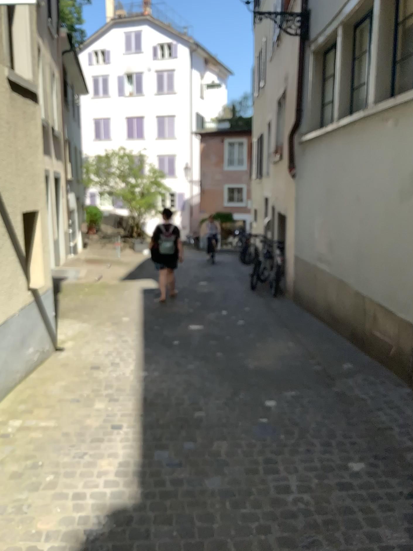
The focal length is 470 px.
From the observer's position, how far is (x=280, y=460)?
2847 millimetres

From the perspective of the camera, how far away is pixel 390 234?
4.31 meters

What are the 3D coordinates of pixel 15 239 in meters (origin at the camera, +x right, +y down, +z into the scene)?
(-1.61, -0.31, 4.01)

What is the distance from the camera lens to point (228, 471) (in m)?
2.71

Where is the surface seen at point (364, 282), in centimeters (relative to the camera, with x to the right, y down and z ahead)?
(162, 8, 487)

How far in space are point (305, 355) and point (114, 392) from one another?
6.77 ft

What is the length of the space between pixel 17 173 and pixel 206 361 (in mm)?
2518

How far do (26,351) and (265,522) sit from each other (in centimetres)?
278

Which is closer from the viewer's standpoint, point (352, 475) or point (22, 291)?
point (352, 475)

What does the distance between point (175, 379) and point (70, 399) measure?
94 cm

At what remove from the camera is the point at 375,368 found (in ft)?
14.3

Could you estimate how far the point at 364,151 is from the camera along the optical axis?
4.68 m

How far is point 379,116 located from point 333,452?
3.07 meters

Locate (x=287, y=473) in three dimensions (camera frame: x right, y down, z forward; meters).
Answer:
(0.46, 1.13, 2.70)

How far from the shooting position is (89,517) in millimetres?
2305

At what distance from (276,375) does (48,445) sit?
84.8 inches

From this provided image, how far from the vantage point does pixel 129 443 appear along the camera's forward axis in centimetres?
304

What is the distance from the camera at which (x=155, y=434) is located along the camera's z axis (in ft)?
10.4

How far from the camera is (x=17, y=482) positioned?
259 centimetres
